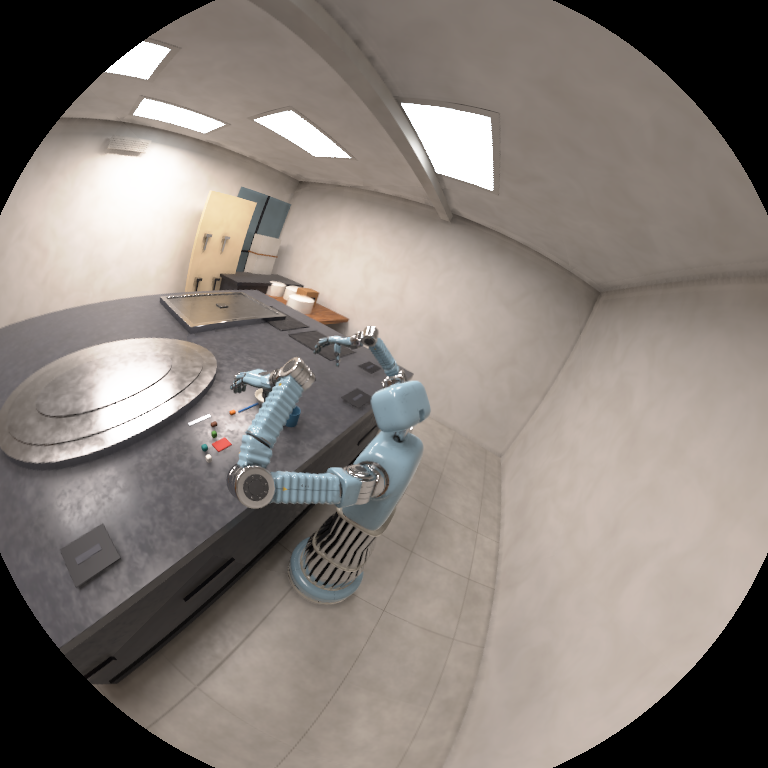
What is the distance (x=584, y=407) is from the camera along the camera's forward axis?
6.503 ft

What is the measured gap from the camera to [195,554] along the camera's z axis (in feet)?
1.69

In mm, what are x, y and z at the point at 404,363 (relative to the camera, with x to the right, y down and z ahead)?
(320, -320, 3930)

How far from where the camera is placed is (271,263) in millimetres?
3985

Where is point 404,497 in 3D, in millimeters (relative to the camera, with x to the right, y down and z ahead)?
(201, 1113, 2304)

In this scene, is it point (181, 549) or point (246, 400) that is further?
point (246, 400)

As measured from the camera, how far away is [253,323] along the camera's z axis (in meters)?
2.07

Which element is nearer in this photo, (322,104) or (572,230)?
(322,104)

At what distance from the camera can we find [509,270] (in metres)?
2.95

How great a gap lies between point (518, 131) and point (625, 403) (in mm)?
2056

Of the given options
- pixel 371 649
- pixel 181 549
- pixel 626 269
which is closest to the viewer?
pixel 181 549

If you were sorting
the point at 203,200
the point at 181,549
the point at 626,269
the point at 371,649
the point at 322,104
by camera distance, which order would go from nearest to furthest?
the point at 181,549
the point at 371,649
the point at 322,104
the point at 626,269
the point at 203,200

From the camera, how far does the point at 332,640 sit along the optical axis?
0.94 metres

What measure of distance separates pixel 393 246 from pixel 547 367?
2904 millimetres

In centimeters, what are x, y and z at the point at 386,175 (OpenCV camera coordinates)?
(3.2, -264.6, 244.6)

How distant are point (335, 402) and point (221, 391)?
2.291 ft

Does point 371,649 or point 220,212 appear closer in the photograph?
point 371,649

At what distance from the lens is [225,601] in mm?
885

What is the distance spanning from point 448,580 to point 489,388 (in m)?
2.67

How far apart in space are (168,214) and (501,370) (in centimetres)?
540.6

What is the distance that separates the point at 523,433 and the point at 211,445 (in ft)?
12.31

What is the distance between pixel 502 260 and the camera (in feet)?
9.68

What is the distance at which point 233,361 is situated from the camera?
1461mm
